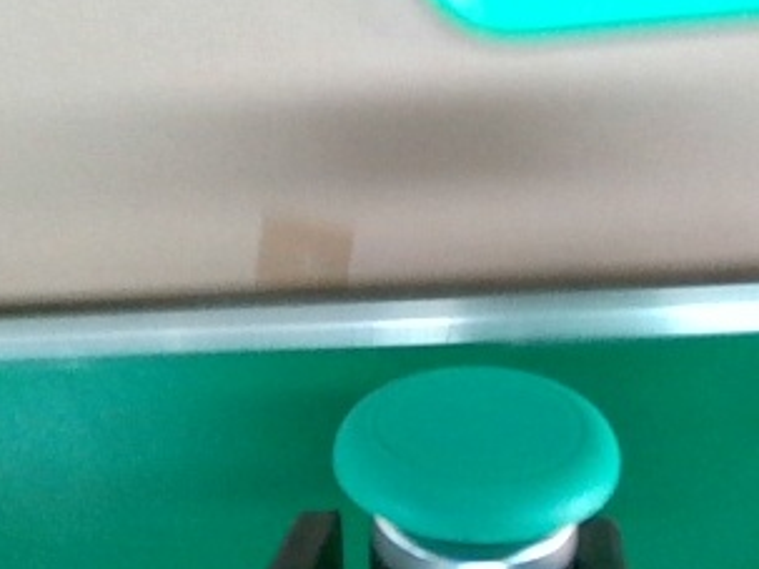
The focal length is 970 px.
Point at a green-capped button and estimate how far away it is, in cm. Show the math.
Position in the image: (487, 457)
Opposite edges: (334, 457), (617, 457)
Size in the image = 617 - 334 = 283 px
Real size: about 3.9 cm
Distance from the camera = focal length * real size / size in the image = 970 * 3.9 / 283 = 13.4 cm
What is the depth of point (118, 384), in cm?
24.6
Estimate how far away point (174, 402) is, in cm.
24.6
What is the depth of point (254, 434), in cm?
24.8
